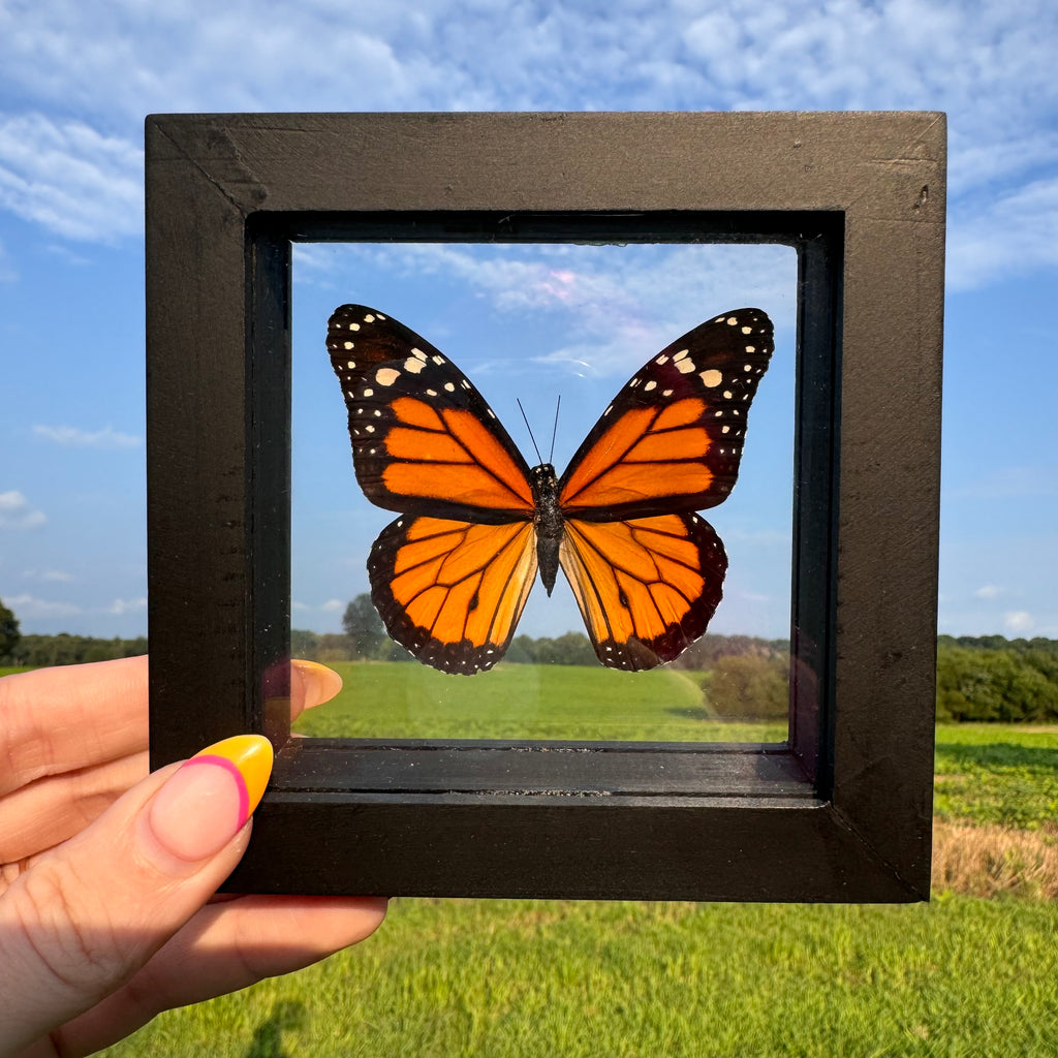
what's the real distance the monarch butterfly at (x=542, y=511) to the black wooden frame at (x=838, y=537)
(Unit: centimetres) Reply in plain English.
roughly 5.2 cm

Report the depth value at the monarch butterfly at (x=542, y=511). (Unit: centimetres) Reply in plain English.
The monarch butterfly at (x=542, y=511) sits about 19.4 cm away.

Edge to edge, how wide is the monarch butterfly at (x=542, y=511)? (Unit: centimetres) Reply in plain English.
6.5 cm wide.

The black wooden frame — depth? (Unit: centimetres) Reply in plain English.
Its depth is about 18.0 cm.

